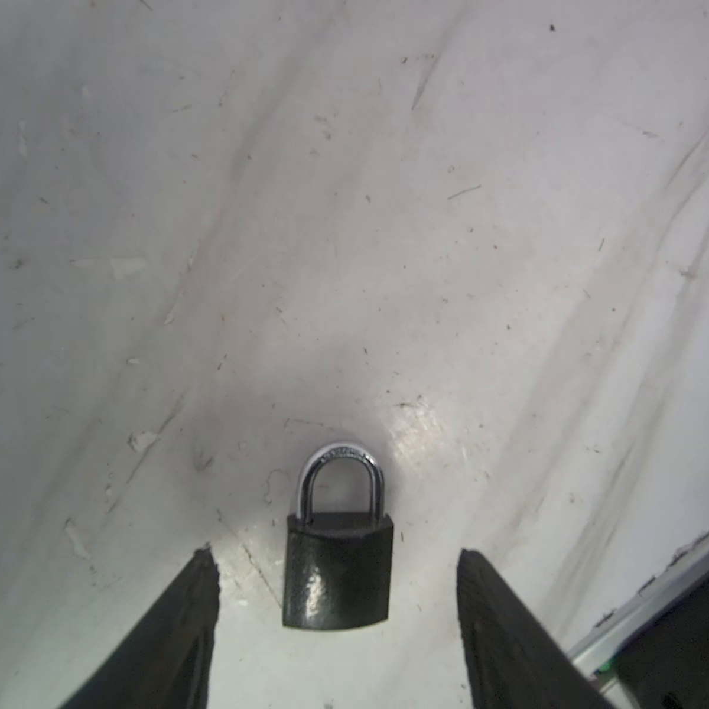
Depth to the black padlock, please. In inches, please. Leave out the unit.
4.6
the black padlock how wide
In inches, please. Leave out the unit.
1.2
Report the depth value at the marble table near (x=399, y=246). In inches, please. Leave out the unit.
4.8
